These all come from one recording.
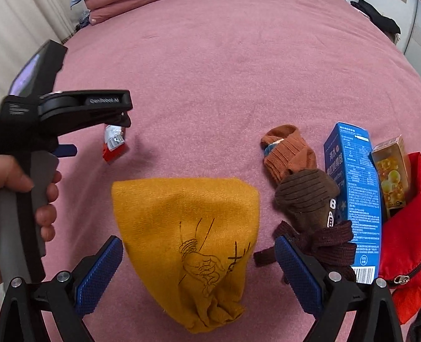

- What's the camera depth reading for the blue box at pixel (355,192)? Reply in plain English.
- It's about 13.2 centimeters away.
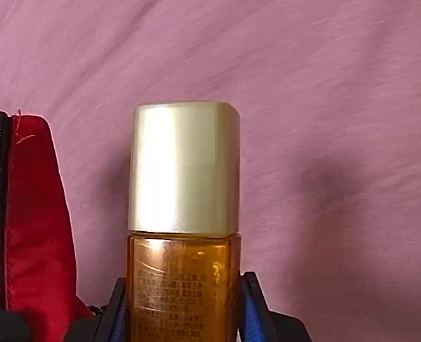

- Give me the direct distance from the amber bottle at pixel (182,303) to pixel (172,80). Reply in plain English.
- Straight line: 16.2 centimeters.
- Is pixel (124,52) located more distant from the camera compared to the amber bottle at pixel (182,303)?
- Yep
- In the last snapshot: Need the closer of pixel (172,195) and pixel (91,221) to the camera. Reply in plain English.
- Pixel (172,195) is closest.
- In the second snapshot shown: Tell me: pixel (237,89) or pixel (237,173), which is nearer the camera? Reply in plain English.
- Closer: pixel (237,173)
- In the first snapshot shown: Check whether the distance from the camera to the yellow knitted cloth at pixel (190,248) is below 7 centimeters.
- Nope
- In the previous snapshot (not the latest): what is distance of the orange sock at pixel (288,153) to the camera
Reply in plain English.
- 16.6 centimeters or so.
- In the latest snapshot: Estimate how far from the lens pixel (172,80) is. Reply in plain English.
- Around 23.7 centimeters.
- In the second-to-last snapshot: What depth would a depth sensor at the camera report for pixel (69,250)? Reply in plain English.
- Around 18.9 centimeters.
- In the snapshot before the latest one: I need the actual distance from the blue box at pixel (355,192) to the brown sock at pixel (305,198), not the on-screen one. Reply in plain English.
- Looks like 5.1 centimeters.
